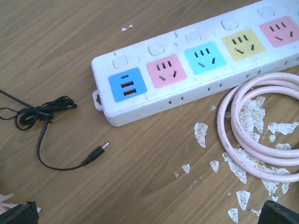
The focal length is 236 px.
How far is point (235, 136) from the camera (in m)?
0.229
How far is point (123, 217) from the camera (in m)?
0.221
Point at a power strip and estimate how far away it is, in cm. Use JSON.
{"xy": [223, 53], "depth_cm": 23.8}
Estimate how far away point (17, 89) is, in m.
0.297
